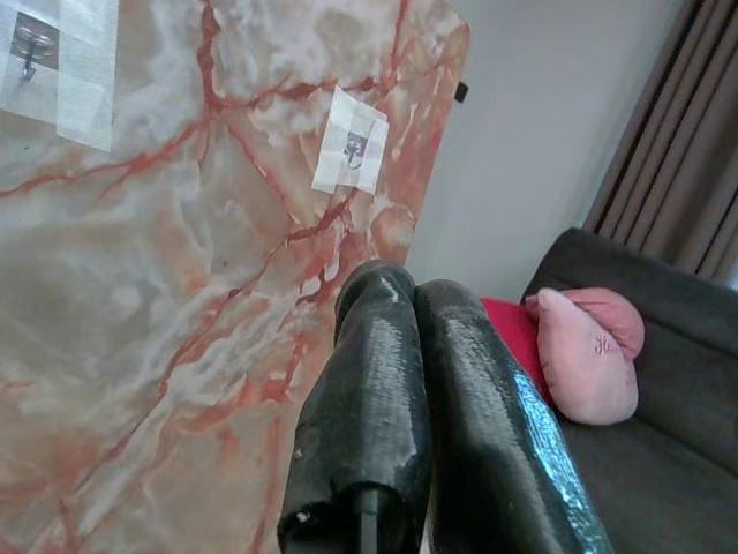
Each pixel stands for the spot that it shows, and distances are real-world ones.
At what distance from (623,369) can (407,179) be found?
663 millimetres

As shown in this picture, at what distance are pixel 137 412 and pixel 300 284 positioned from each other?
200 mm

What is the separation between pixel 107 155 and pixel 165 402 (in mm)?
226

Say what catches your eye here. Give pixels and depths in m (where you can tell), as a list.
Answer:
- pink cushion [588,352]: 0.925 m
- dark sofa [679,380]

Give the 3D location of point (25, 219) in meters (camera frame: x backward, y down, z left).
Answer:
(-0.300, -0.033, 0.221)

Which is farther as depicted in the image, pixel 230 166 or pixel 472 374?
pixel 230 166

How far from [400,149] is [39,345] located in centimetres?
42.0

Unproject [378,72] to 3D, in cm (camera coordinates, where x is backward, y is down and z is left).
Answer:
(-49.9, -21.5, -1.4)

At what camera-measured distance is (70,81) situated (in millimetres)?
293

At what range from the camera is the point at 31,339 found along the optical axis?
32.6 cm

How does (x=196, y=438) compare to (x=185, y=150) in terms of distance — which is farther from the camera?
(x=196, y=438)

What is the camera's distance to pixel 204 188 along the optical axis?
383mm

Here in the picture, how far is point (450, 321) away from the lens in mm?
73

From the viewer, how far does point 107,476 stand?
399mm

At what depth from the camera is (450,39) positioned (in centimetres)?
57.6

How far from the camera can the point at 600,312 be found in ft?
3.159

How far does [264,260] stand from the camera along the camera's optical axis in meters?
0.461

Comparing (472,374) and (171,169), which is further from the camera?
(171,169)
